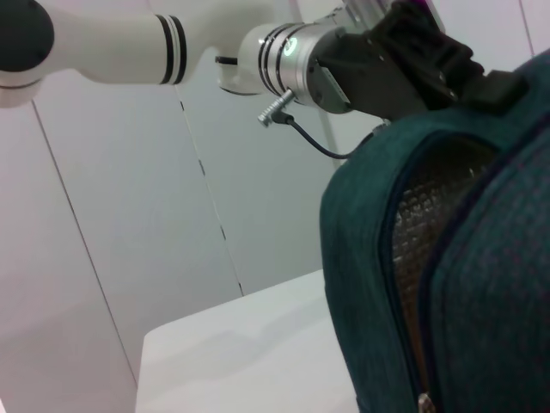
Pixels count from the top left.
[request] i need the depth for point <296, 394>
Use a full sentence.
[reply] The camera is separated from point <296, 394> by 0.424 meters.
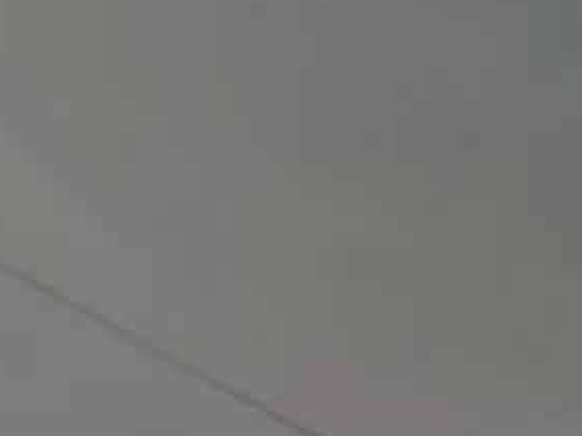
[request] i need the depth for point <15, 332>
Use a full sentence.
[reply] The camera is separated from point <15, 332> by 0.650 meters.
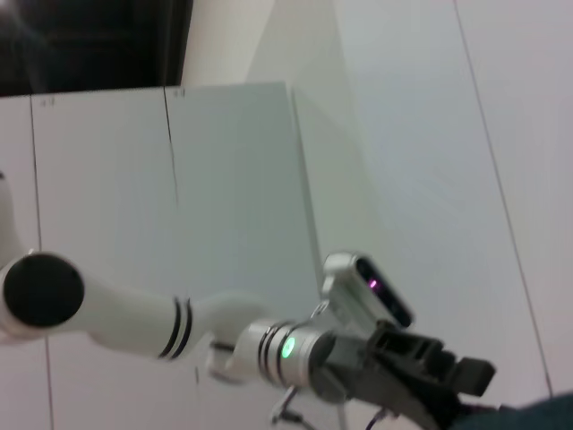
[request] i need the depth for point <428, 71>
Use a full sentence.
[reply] The camera is separated from point <428, 71> by 0.841 meters.
